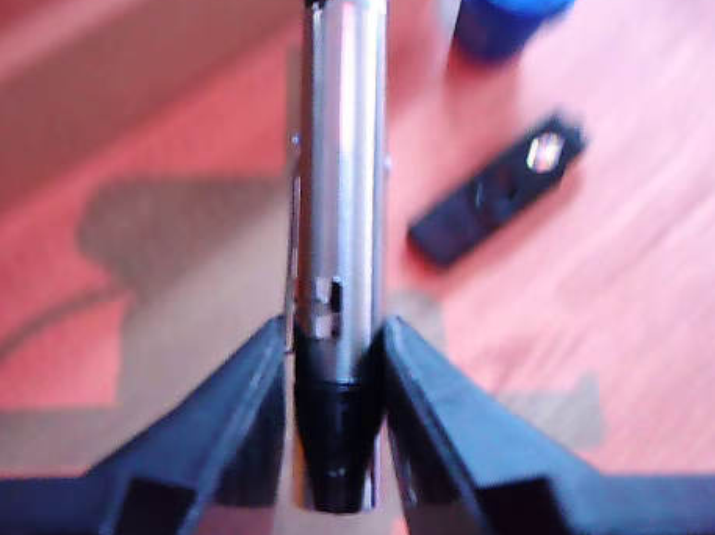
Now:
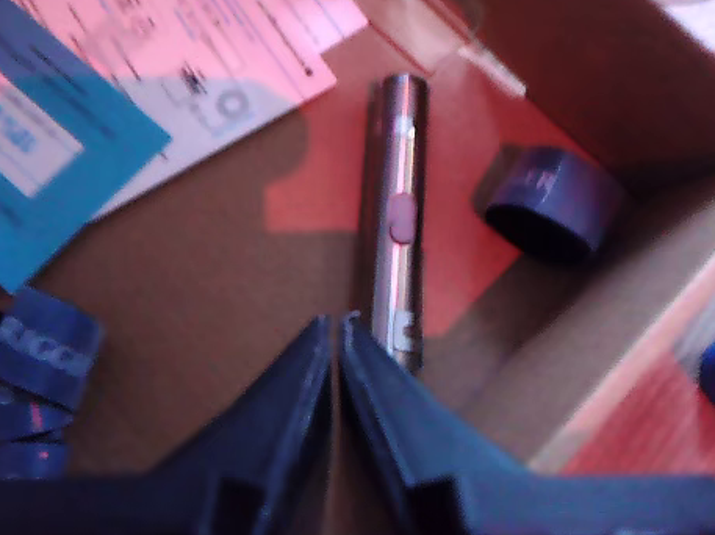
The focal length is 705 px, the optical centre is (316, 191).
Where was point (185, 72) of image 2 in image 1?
out of view
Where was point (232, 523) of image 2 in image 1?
on the gripper
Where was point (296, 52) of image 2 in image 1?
out of view
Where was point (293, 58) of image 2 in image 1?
out of view
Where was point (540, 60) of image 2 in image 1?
out of view
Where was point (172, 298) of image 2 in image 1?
out of view
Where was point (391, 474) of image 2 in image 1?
on the gripper
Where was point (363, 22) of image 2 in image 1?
out of view
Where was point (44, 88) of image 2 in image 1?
out of view
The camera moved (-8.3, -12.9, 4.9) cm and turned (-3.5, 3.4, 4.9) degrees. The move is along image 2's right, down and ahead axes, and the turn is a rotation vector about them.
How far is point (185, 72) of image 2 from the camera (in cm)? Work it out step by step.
Match in image 1: out of view, so can't triangulate
Depth by eye ≈ 22.0 cm
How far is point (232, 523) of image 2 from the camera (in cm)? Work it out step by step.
Match in image 1: it moves with the camera, so can't triangulate
Depth by eye ≈ 6.1 cm
